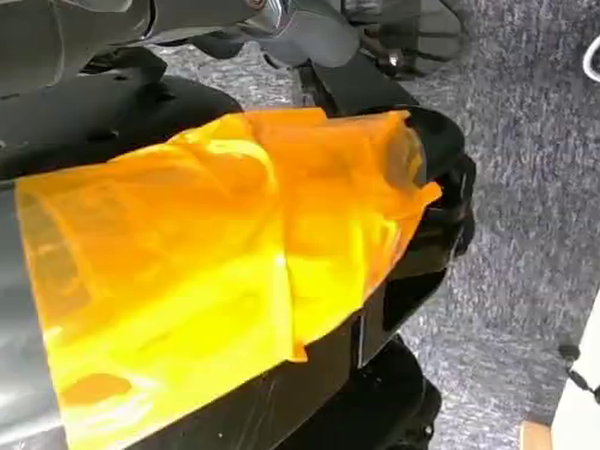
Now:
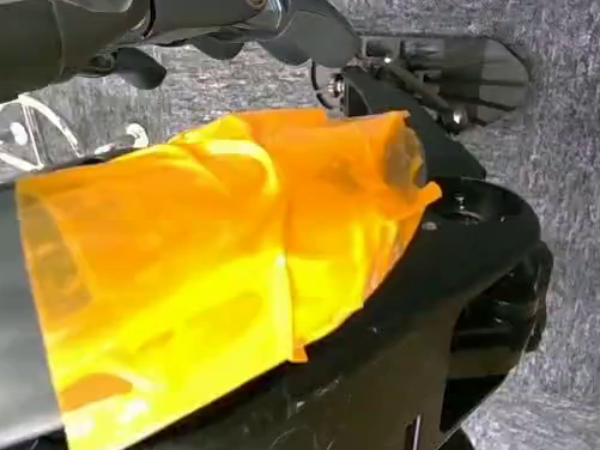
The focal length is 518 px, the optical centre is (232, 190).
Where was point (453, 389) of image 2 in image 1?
[393, 290]
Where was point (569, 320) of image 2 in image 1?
[506, 258]
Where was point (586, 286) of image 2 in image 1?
[520, 225]
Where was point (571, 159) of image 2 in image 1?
[502, 106]
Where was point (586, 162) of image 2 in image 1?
[515, 107]
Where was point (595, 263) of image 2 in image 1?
[527, 203]
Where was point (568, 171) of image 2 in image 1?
[500, 117]
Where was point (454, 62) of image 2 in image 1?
[392, 16]
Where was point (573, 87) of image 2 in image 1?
[501, 37]
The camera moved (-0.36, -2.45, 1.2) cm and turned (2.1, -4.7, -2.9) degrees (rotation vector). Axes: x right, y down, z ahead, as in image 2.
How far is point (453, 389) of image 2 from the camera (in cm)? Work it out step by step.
Match in image 1: (393, 290)
Lens distortion: small
With the camera's turn undone = (393, 290) rotated by (-2.1, 4.7, 2.9) degrees = (436, 323)
Parallax in y = 323 − 389 = -66 px
Pixels from centre = 323 − 190 = 133 px
Depth = (focal length × move down − pixels from centre × move ahead) ÷ parallax = (518 × (-2.45) − 133 × 1.2) ÷ (-66) = (-1269.1 − 159.6) ÷ (-66) = -1428.7 ÷ (-66) = 21.6 cm
